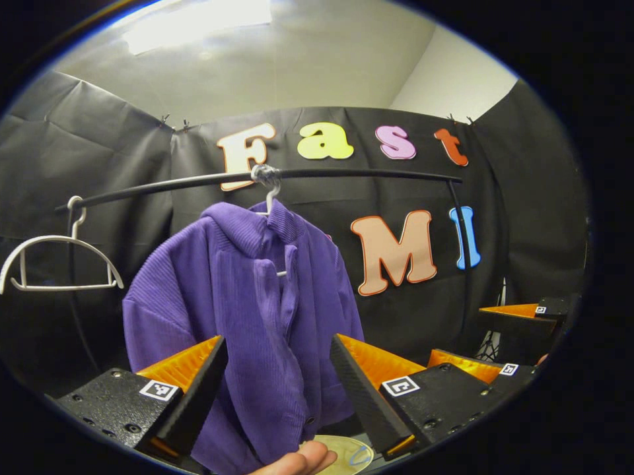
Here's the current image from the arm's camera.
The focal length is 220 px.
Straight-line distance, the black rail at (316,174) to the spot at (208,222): 8.0 inches.
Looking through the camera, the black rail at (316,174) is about 13.1 inches away.
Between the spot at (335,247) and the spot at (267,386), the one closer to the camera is the spot at (267,386).
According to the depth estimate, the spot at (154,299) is 5.0 inches from the camera.
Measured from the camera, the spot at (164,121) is 27.6 inches away.
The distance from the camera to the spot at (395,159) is 31.2 inches.
